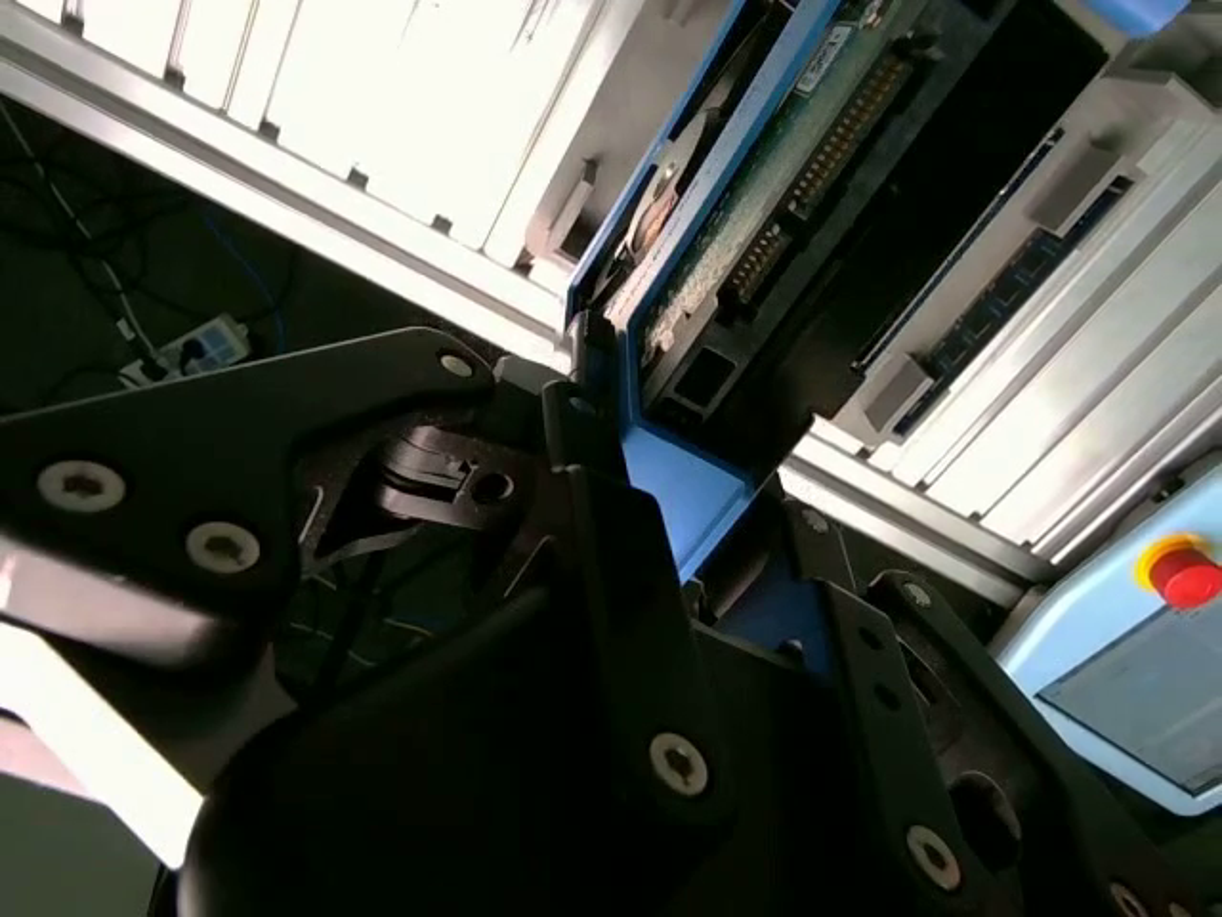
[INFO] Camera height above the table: 34.0 centimeters
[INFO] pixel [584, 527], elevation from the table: 26.8 centimeters
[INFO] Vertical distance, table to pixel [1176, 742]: 3.5 centimeters
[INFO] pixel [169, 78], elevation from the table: 0.0 centimeters
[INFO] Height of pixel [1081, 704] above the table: 3.4 centimeters
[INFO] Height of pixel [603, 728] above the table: 29.6 centimeters
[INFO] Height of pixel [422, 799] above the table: 30.2 centimeters
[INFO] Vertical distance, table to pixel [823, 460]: 0.0 centimeters
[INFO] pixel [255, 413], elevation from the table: 26.7 centimeters
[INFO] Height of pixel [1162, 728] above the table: 3.5 centimeters
